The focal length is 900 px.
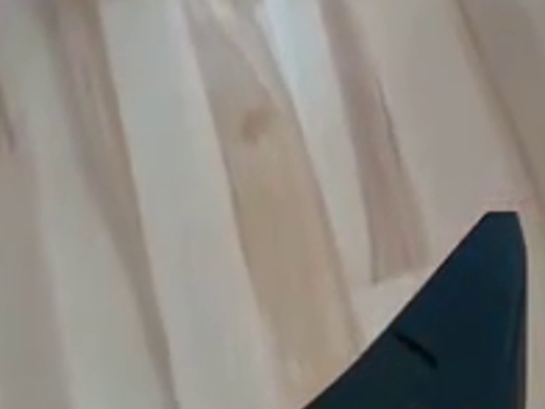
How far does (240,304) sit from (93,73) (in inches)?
6.08

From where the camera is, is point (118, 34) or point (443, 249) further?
point (118, 34)

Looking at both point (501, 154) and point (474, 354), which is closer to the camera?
point (474, 354)

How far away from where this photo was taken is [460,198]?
17.20 inches

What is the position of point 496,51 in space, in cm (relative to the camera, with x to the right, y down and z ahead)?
(11.5, -7.9, 45.5)

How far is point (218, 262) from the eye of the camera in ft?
1.504

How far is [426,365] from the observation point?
0.228 ft

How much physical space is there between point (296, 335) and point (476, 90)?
0.489ft

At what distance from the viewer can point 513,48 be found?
1.488ft

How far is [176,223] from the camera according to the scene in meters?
0.470

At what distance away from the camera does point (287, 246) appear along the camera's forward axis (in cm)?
45.2

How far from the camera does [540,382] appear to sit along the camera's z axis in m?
0.401

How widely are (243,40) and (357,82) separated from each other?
0.068m

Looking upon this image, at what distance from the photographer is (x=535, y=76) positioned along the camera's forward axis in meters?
0.446

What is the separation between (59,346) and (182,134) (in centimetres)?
11.5

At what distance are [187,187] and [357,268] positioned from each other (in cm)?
9.7

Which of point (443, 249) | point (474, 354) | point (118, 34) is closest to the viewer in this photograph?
point (474, 354)

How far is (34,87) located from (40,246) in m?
0.089

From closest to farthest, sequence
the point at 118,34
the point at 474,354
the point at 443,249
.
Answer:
the point at 474,354
the point at 443,249
the point at 118,34

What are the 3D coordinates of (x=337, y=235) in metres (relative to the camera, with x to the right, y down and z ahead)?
(0.033, 0.014, 0.447)

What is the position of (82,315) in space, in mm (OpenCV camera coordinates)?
(-86, 51, 467)

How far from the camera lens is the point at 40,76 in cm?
51.7

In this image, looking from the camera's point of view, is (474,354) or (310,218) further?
(310,218)
